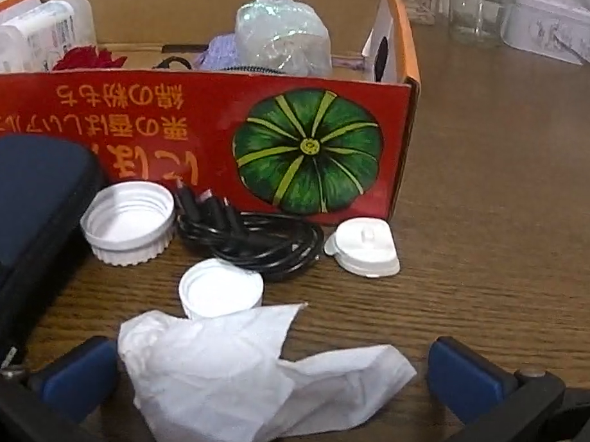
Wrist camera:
Q: Tell me the distance from the viewpoint to the small white cap.
A: 17.0 cm, roughly.
Q: What would you say the width of the white plug is?
A: About 2.6 cm, judging by the image.
Q: Report the point-to-point distance between the crumpled tissue at pixel (254, 382) and the white plug at pixel (363, 247).
A: It's about 9.0 cm.
Q: Now find how far the bigger white lid at pixel (129, 222) is from the small white cap at pixel (219, 289).
A: Close to 5.2 cm.
